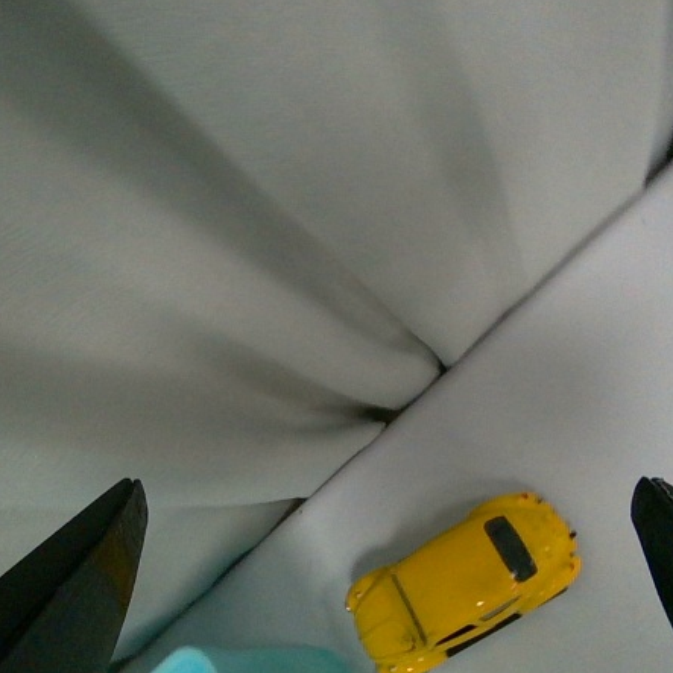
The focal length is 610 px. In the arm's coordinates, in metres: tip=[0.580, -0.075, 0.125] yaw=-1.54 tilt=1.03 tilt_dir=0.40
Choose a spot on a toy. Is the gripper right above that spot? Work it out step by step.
Toy: pixel (467, 585)
Where the gripper would land: (561, 559)
Gap right in the image ≈ -0.034 m
Gap up in the image ≈ -0.010 m
Image right, in the arm's axes = (cos(yaw), sin(yaw)) = (cos(-1.54), sin(-1.54)) = (0.031, -1.000)
Image up, in the arm's axes = (-sin(yaw), cos(yaw)) = (1.000, 0.031)
Move = gap right × image right + gap up × image up = -0.034 × (0.031, -1.000) + (-0.010) × (1.000, 0.031) = (-0.011, 0.034) m
New position = tip + move = (0.580, -0.075) + (-0.011, 0.034) = (0.569, -0.041) m
Distance to move = √((-0.011)² + 0.034²) = 0.036 m
Lined up (within 0.02 m)? 0.036 ≥ 0.02, so no
